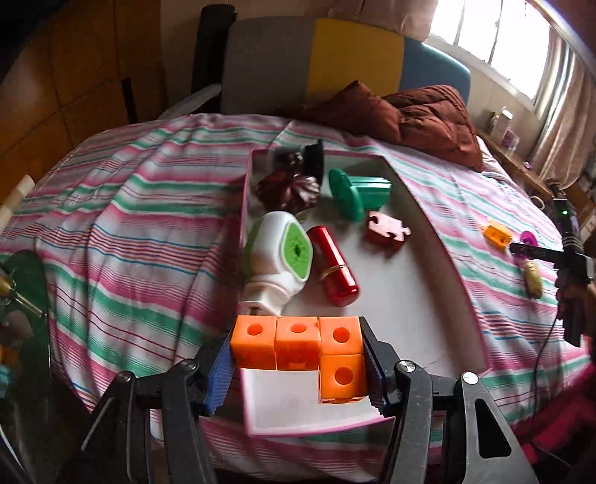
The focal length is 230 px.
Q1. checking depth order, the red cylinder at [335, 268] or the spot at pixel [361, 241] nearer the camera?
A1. red cylinder at [335, 268]

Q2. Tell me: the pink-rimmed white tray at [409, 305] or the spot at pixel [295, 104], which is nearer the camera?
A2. pink-rimmed white tray at [409, 305]

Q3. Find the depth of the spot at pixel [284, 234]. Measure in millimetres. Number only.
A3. 157

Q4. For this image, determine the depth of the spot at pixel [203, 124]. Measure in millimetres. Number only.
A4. 392

